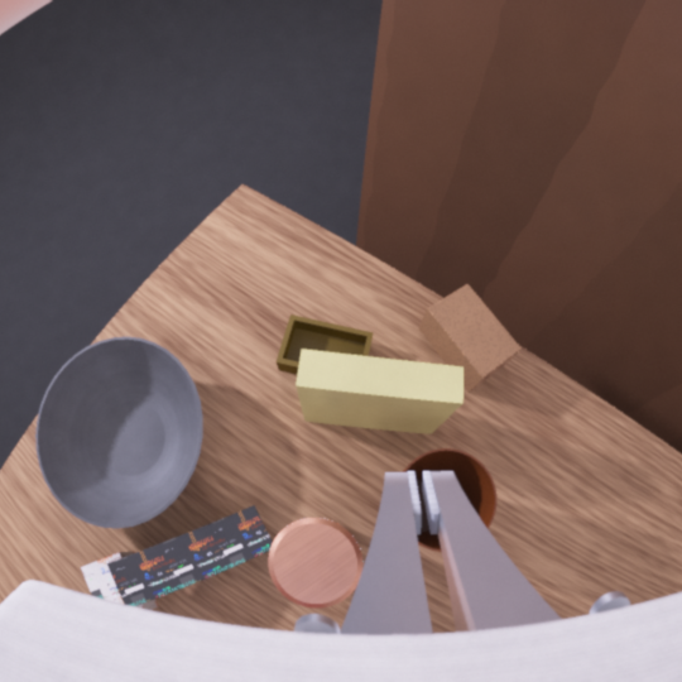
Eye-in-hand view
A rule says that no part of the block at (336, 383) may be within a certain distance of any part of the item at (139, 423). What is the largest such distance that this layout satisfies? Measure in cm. 9.2
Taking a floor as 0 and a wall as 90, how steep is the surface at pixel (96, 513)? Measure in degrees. 59
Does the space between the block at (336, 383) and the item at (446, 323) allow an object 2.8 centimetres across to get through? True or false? True
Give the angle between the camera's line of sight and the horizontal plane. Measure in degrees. 67
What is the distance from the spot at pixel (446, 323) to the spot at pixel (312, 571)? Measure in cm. 26.7
